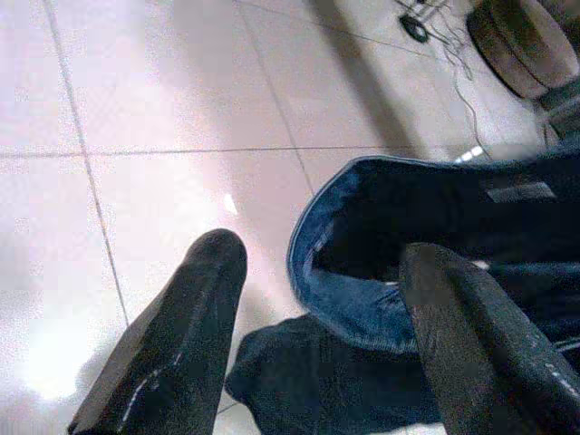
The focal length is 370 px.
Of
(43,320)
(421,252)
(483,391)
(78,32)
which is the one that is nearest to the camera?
(483,391)

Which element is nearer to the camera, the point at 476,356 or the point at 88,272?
the point at 476,356

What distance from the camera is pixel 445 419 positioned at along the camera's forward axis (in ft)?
0.251

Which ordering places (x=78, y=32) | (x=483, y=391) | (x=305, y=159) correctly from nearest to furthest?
(x=483, y=391) < (x=78, y=32) < (x=305, y=159)

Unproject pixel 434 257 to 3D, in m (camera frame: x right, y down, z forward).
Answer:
(0.034, 0.010, 0.089)

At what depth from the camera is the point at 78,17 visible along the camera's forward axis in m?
0.831

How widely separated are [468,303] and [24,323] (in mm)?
734

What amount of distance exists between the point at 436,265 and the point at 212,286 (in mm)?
51

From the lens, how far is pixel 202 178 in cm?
86.9

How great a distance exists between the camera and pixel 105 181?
0.750m

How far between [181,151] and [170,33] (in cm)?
34.9

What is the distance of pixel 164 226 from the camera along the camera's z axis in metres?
0.787

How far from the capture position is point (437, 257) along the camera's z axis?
0.288 ft

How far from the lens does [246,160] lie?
952 millimetres

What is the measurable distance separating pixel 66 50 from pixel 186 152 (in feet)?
1.062

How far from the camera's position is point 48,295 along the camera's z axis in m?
0.638

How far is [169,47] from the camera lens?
36.98 inches

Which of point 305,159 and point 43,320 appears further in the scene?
point 305,159

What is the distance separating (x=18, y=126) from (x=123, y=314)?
1.327 ft

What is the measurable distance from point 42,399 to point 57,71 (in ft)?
2.057

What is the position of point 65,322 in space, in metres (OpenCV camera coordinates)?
(-0.392, 0.182, 0.638)

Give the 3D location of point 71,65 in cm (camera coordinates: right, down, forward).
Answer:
(-47.1, -32.4, 78.6)

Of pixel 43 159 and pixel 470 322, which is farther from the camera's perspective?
pixel 43 159
